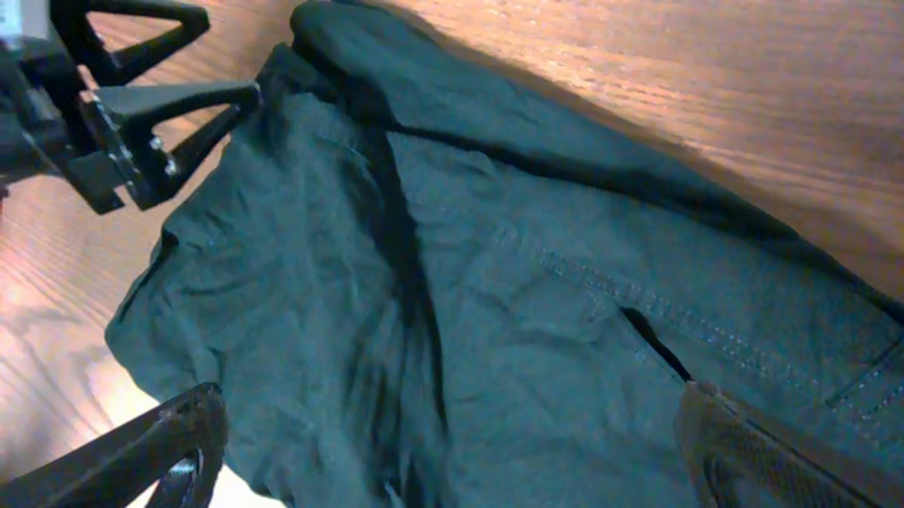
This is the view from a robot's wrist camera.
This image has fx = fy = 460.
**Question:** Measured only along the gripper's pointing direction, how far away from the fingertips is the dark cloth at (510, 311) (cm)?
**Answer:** 15.0 centimeters along the approach axis.

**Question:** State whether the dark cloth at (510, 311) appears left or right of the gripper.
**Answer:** Hmm, right.

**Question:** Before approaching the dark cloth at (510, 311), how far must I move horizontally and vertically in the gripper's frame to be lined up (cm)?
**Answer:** Go 3.4 centimeters right and 6.6 centimeters down.

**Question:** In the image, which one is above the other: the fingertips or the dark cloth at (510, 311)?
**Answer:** In the image, the dark cloth at (510, 311) is above the fingertips.

